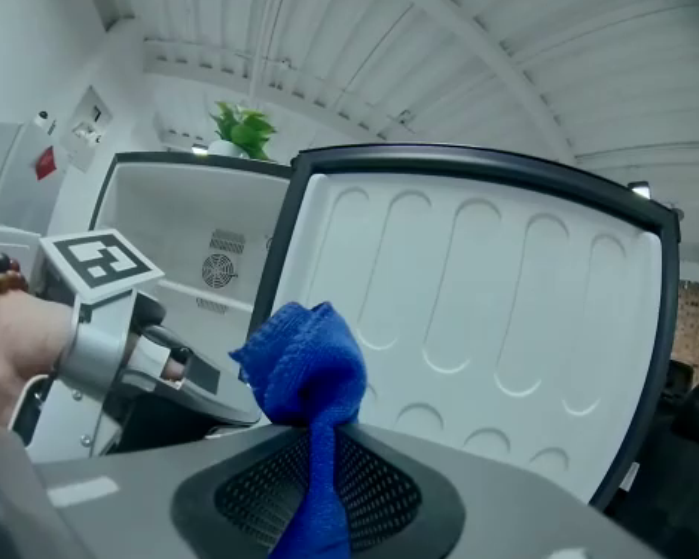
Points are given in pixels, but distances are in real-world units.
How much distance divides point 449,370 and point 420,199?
0.148 m

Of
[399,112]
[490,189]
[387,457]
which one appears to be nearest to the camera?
[387,457]

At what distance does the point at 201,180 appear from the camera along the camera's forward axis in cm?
33.1

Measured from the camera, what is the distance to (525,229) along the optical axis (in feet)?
0.522

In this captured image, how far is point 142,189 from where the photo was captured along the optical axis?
0.353 m

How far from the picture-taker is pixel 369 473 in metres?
0.066

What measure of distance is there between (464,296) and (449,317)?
0.066 feet

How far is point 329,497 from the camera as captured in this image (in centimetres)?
7.9

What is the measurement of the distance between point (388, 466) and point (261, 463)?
4.4 cm

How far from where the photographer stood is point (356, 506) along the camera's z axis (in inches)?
2.70

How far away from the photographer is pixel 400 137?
2308 mm

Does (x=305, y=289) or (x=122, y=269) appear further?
(x=305, y=289)

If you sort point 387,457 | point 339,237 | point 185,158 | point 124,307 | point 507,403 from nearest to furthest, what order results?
point 387,457
point 124,307
point 507,403
point 339,237
point 185,158

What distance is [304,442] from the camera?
0.083 meters

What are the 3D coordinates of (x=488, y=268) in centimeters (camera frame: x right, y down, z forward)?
(11.0, -1.1, 16.6)

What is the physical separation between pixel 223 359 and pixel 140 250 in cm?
32.7

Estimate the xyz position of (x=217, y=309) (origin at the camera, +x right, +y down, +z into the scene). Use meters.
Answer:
(-0.315, 0.067, 0.480)

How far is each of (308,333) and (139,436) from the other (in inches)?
5.33

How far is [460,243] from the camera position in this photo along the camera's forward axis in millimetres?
180

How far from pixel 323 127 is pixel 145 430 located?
271.1 cm

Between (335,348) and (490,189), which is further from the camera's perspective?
(490,189)

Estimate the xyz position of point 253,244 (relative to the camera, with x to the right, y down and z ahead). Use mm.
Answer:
(-222, -86, 499)

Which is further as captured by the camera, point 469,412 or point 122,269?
point 469,412
